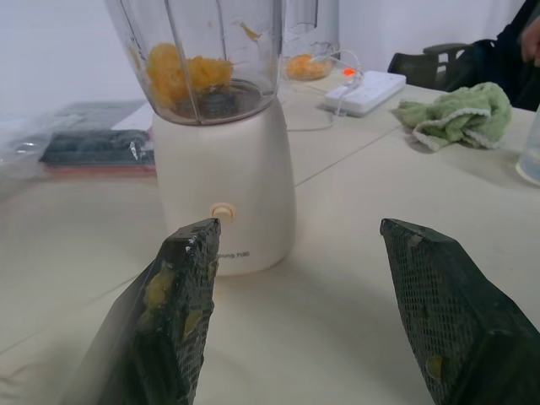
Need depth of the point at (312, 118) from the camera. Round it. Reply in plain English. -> I'd say 23 inches.
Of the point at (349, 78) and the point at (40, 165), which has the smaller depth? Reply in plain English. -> The point at (40, 165) is the nearer one.
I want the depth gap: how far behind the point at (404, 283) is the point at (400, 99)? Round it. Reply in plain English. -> 21 inches, approximately.
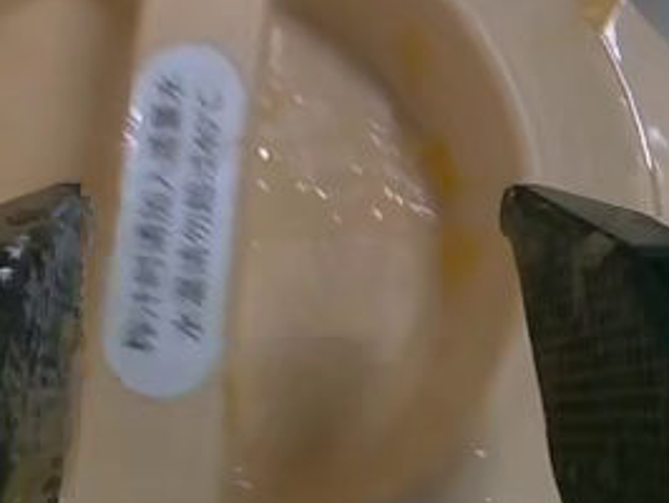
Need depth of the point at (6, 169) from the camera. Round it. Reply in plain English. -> I'd say 5 inches.
